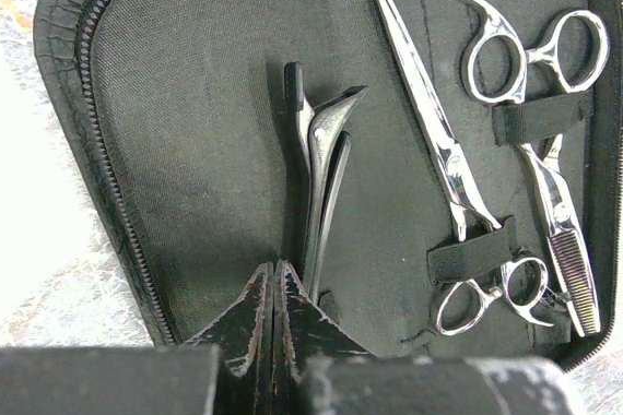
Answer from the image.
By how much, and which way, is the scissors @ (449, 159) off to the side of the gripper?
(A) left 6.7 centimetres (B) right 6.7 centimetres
B

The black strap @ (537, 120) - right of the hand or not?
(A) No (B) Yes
B

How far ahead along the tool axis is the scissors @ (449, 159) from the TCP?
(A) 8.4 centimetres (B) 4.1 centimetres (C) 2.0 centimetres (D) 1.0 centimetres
B

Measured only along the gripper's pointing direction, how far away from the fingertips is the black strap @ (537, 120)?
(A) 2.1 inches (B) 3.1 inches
A

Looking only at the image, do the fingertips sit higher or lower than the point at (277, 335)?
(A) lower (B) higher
B

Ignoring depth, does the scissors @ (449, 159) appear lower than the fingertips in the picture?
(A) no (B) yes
A

